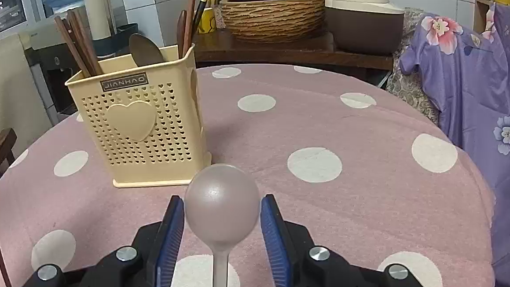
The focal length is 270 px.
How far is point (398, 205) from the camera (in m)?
0.243
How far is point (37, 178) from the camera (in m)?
0.387
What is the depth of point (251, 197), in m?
0.126
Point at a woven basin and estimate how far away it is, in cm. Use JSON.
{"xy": [278, 16], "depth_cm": 74.7}
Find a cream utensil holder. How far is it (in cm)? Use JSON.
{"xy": [141, 116], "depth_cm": 28.0}
